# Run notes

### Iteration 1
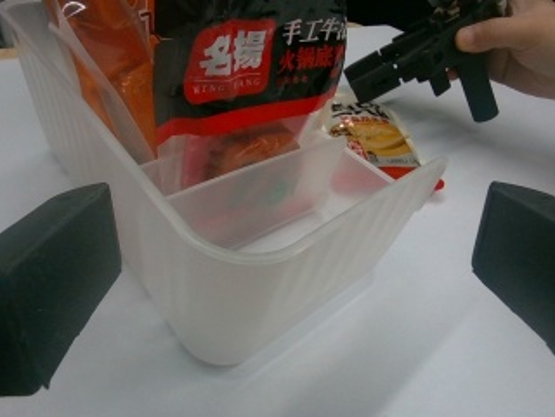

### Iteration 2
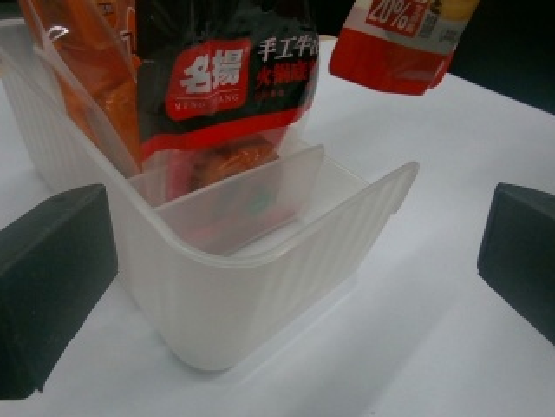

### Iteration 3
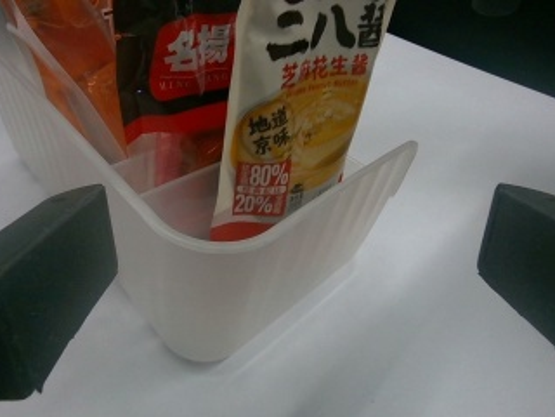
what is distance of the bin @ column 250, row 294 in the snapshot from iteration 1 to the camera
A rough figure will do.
12 centimetres
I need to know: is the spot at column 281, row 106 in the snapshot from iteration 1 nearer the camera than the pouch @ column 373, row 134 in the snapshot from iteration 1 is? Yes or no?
yes
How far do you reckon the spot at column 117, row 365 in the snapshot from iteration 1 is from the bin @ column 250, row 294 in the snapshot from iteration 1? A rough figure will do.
9 centimetres
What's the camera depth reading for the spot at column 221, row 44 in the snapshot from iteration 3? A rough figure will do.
15 centimetres
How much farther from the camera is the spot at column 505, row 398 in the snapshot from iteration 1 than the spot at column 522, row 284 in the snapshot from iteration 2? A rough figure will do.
11 centimetres
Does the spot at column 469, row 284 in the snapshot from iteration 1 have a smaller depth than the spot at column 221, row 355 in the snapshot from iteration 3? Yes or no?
no
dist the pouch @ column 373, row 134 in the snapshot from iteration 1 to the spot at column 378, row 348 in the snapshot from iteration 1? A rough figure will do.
20 centimetres
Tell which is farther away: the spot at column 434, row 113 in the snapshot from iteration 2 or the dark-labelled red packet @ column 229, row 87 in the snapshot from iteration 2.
the spot at column 434, row 113 in the snapshot from iteration 2
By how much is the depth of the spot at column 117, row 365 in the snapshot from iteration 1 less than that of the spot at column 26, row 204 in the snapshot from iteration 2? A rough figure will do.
7 centimetres
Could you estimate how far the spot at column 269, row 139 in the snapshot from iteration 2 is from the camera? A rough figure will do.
20 centimetres
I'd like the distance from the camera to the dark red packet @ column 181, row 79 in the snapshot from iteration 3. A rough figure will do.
15 centimetres
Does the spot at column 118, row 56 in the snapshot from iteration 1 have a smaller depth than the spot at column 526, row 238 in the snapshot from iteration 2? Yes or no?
no
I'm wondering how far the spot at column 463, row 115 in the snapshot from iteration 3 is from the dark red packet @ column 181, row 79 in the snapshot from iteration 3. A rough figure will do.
39 centimetres
